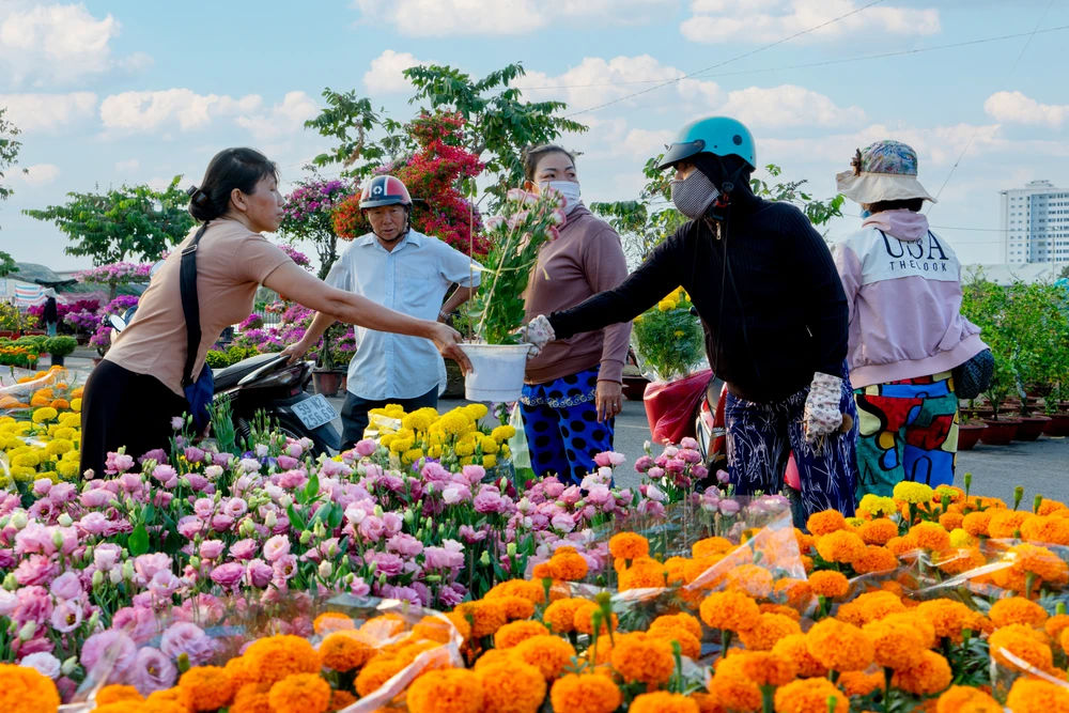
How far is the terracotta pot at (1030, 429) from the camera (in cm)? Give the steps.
Edge pixels: (1014, 438), (1050, 419)
Real size ≈ 42.8 cm
Apparent size = √((1050 − 1014)² + (438 − 419)²) = 41 px
Focal length ≈ 990 px
Depth = focal length × real size / apparent size = 990 × 42.8 / 41 = 1033.5 cm
